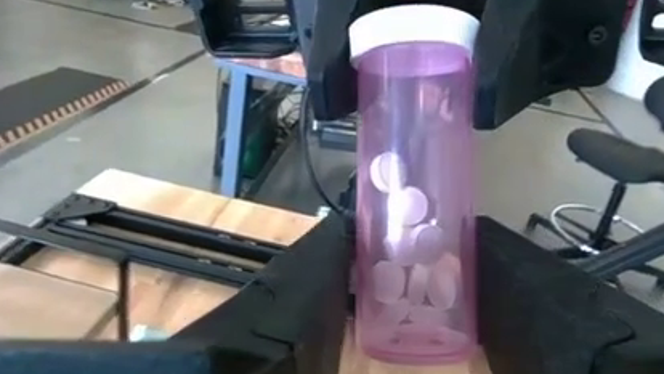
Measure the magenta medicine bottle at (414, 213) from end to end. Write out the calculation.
Actual size: about 6.6 cm
Endpoints: (414, 5), (414, 363)
Apparent size = 363 - 5 = 358 px
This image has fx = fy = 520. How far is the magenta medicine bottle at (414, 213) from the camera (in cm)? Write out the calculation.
Distance from the camera = focal length * actual size / apparent size = 520 * 6.6 / 358 = 9.6 cm
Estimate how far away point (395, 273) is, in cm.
9.5
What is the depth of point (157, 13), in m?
4.935
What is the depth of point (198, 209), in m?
0.730
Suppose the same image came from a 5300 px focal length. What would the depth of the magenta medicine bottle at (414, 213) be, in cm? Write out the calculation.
Distance from the camera = focal length * actual size / apparent size = 5300 * 6.6 / 358 = 97.7 cm
